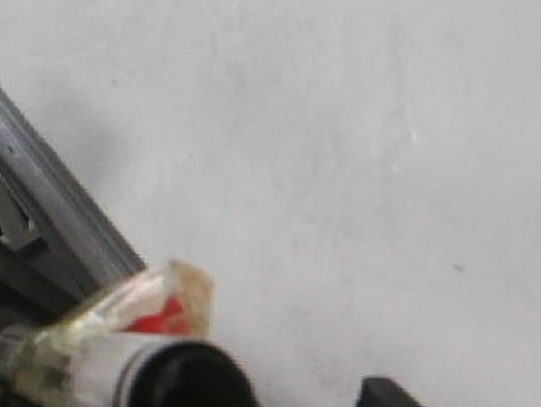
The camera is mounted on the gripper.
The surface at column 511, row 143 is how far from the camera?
That's 21.3 centimetres.
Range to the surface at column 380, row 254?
22.9 centimetres from the camera.
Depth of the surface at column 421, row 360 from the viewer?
The depth is 21.8 centimetres.
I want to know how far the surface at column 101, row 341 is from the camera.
Its depth is about 12.3 centimetres.
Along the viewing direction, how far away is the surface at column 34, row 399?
The depth is 14.4 centimetres.
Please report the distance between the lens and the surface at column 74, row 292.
Its depth is about 29.1 centimetres.
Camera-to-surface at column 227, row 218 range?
Estimated at 26.3 centimetres.
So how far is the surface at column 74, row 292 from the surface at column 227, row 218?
Approximately 6.8 centimetres.
